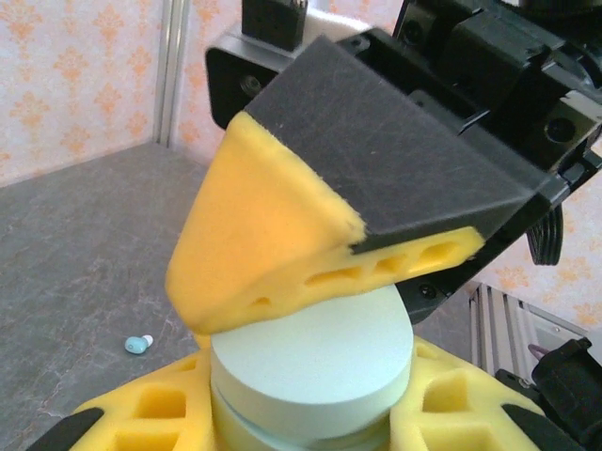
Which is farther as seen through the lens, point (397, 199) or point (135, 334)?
point (135, 334)

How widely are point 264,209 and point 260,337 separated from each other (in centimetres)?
2.4

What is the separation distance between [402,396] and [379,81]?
62 millimetres

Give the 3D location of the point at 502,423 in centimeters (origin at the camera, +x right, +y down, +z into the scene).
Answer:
(3.2, 3.1, 5.8)

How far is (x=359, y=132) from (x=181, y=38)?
2.518ft

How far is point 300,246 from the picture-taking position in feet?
0.200

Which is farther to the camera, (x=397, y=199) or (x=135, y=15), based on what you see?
(x=135, y=15)

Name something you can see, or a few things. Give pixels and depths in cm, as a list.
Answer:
- mint-green case (310, 362): 6.5 cm

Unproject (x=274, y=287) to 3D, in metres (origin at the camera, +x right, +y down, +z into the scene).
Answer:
(-0.004, 0.011, 0.065)

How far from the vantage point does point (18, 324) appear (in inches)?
14.61

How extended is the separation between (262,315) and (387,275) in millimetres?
26

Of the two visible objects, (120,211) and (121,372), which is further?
(120,211)

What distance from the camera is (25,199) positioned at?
527 millimetres

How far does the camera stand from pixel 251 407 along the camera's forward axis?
62mm

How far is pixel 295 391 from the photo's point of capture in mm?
60

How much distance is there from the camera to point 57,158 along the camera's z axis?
618mm

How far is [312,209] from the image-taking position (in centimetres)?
6.0

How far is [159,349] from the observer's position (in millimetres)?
393
